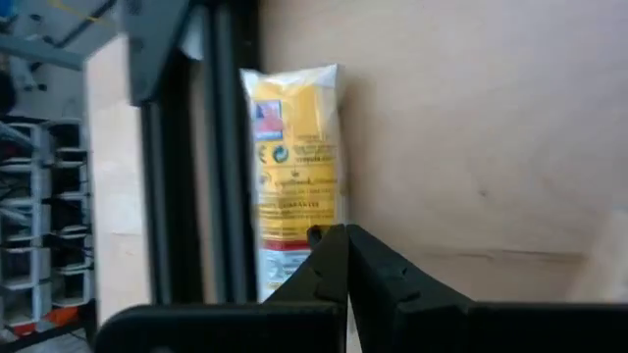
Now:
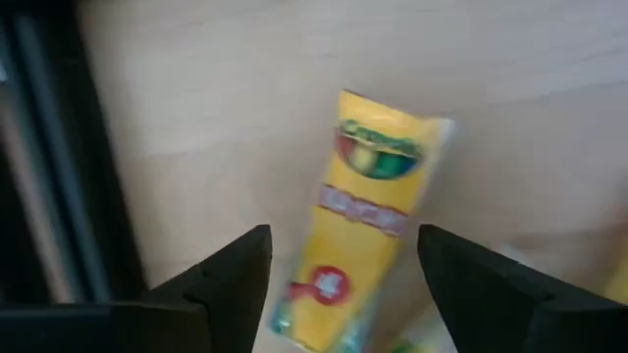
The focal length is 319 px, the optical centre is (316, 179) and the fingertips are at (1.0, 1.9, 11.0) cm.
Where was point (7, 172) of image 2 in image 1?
[188, 136]
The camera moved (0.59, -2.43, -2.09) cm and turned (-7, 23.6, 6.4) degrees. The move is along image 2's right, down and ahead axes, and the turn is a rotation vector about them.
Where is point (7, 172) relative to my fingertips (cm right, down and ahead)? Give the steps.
Match in image 1: (188, 136)
Lens distortion: small
Without the rotation = (188, 136) rotated by (7, -23.6, -6.4) degrees = (-24, 103)
Disparity in y = 103 - 172 = -69 px
Pixels from centre = 103 - 179 = -76 px
Depth = (focal length × move down - pixels from centre × move ahead) / disparity = (319 × (-2.43) - (-76) × (-2.09)) / (-69) = (-775.17 - 158.84) / (-69) = -934.01 / (-69) = 13.5 cm
Right of the camera ≈ -13.3 cm
Down from the camera ≈ -0.3 cm
From the fingertips = (right, down, depth) - fingertips = (-13.3, -0.3, 13.5) - (1.0, 1.9, 11.0) = (-14.3, -2.2, 2.5) cm
Between the fingers? no
